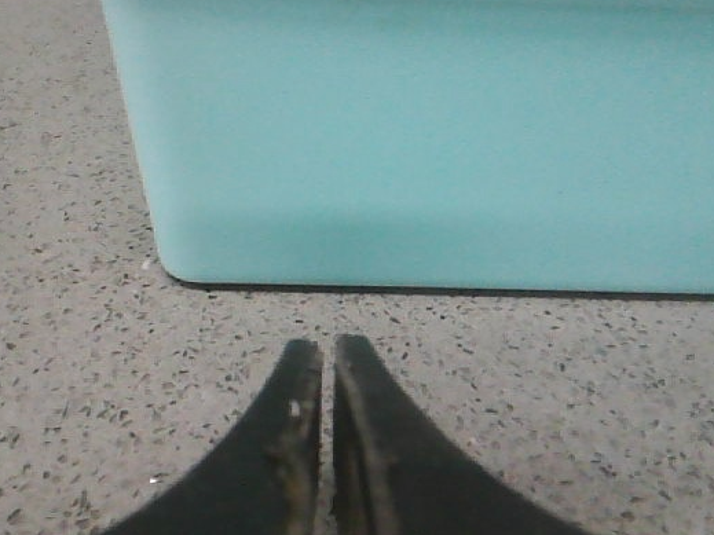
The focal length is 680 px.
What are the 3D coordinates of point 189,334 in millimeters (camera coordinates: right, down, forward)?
(-45, 18, 183)

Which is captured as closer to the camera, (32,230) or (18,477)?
(18,477)

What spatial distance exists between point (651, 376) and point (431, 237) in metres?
0.07

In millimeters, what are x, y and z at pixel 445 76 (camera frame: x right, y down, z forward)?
(20, -44, 154)

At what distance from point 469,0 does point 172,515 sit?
12.0cm

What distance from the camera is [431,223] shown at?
0.18 m

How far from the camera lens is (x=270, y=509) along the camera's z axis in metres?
0.06

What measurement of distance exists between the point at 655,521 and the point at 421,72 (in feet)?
0.37

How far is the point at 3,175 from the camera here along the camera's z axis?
0.763 ft

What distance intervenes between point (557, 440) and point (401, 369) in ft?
0.14

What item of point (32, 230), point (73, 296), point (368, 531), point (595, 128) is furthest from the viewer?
point (32, 230)

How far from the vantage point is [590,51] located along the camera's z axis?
15.3 cm

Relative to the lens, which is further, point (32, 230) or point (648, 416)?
point (32, 230)

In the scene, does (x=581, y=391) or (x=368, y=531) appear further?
(x=581, y=391)

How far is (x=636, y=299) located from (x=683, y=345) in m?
0.02

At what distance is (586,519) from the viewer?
0.15m

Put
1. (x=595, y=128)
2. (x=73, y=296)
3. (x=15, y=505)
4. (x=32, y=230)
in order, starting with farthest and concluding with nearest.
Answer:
1. (x=32, y=230)
2. (x=73, y=296)
3. (x=595, y=128)
4. (x=15, y=505)

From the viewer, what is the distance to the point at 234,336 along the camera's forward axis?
18.5cm

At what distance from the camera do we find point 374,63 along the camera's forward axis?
0.15m

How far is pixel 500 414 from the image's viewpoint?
6.86 inches

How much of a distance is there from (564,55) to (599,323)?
0.284 ft

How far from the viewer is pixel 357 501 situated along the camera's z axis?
78 mm

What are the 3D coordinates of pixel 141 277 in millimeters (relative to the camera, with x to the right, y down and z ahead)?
(-64, 3, 199)
